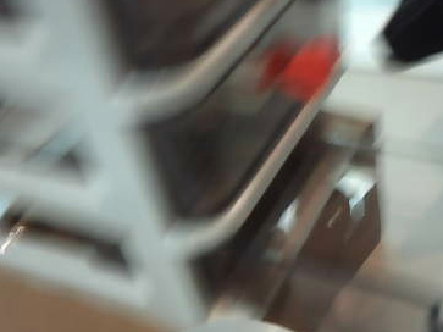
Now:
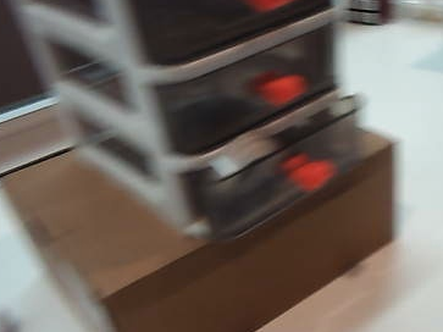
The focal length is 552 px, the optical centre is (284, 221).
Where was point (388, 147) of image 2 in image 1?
[370, 127]
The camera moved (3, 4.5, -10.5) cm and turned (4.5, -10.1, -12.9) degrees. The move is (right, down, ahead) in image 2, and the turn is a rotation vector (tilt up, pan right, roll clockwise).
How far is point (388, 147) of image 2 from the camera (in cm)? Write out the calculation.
Match in image 1: (370, 127)
Lens distortion: small
Corrected for the turn = (370, 127) rotated by (-4.5, 10.1, 12.9) degrees = (487, 201)
Shift in x = 487 - 388 = 99 px
Pixels from centre = 487 - 284 = 203 px
Depth = (focal length · move right - pixels from centre · move ahead) / shift = (552 · 3 - 203 · (-10.5)) / 99 = (1656 - (-2131.5)) / 99 = 3787.5 / 99 = 38.3 cm
